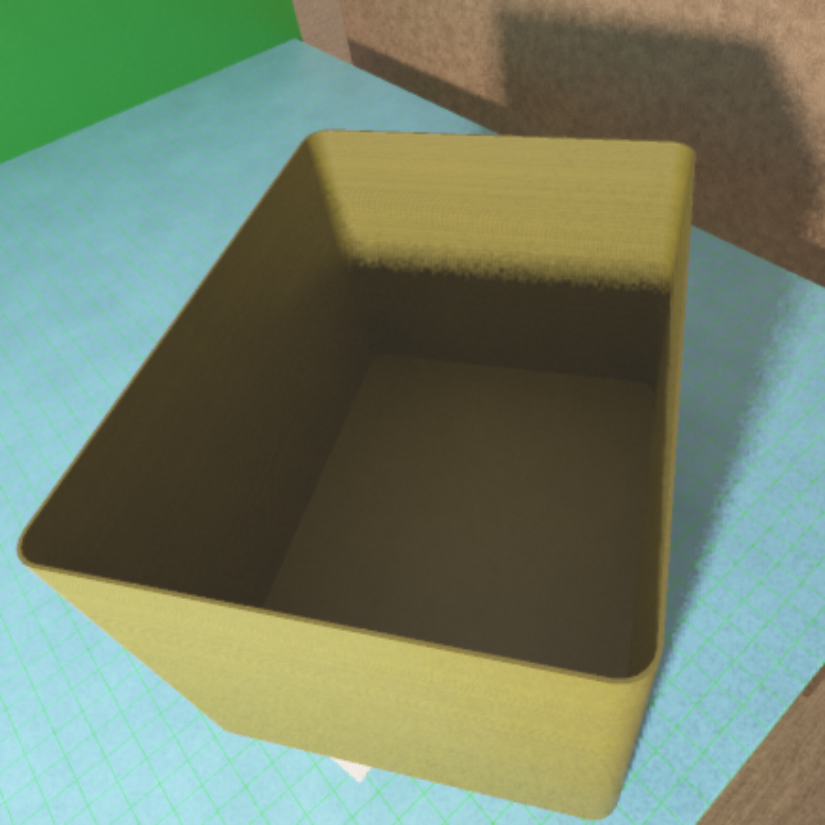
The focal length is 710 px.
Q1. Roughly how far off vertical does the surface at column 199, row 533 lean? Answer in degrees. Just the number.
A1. 0

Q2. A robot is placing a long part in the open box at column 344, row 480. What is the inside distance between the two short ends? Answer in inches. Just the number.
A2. 12.9

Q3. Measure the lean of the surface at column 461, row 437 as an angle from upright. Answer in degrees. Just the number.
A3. 90

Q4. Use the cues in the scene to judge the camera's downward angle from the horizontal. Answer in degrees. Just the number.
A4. 49

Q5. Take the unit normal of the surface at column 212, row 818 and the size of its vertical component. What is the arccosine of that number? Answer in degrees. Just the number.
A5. 0

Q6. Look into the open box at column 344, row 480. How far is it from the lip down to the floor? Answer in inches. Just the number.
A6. 8.5

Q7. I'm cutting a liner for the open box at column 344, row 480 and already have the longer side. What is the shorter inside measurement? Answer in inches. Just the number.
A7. 9.8

